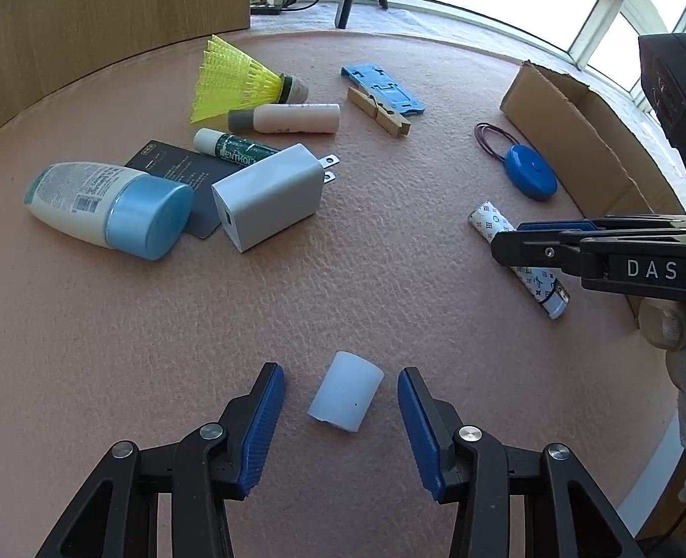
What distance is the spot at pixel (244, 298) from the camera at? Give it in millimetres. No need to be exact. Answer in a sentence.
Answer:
The depth of the spot at pixel (244, 298) is 136 mm.
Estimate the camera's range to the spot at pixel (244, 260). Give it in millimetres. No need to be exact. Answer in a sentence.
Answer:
The distance between the lens and the spot at pixel (244, 260) is 145 mm.
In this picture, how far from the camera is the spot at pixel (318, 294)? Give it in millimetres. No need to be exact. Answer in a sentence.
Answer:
The z-distance from the camera to the spot at pixel (318, 294) is 143 mm.
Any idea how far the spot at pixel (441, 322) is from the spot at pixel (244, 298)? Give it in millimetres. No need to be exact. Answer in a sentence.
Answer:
Measured in 3D, the distance from the spot at pixel (441, 322) to the spot at pixel (244, 298) is 94 mm.
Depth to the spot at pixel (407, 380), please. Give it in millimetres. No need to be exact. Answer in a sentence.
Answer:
The camera is separated from the spot at pixel (407, 380) by 104 mm.
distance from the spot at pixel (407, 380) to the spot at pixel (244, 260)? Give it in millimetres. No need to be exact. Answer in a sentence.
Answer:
Taking depth into account, the spot at pixel (407, 380) and the spot at pixel (244, 260) are 92 mm apart.
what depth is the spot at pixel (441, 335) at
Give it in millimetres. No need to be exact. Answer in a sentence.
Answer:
The distance from the camera to the spot at pixel (441, 335) comes out to 143 mm.
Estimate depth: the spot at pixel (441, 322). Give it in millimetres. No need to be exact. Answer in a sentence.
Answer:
Seen from the camera, the spot at pixel (441, 322) lies at a depth of 146 mm.
